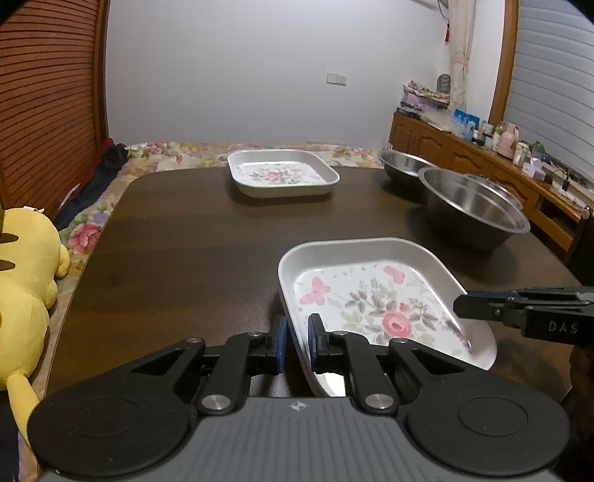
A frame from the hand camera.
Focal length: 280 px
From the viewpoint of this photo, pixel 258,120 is 1.978 m away.
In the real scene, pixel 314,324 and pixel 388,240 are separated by 0.143 m, point to point.
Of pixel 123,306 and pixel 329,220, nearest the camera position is pixel 123,306.
